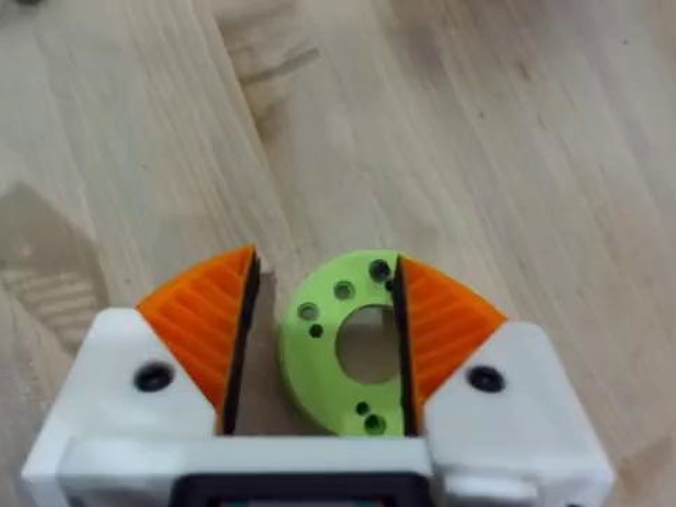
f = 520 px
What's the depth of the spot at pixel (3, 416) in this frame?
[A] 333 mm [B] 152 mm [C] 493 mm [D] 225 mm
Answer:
[D]
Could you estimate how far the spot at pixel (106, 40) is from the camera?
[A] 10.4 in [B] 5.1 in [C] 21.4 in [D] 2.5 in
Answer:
[A]
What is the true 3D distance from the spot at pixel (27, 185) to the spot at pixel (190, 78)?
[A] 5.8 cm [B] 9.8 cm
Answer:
[B]
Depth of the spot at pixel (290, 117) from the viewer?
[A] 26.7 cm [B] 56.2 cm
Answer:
[A]
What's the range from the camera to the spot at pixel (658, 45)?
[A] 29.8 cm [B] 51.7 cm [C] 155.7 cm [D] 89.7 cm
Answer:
[A]
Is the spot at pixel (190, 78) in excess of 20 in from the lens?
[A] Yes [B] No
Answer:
[B]
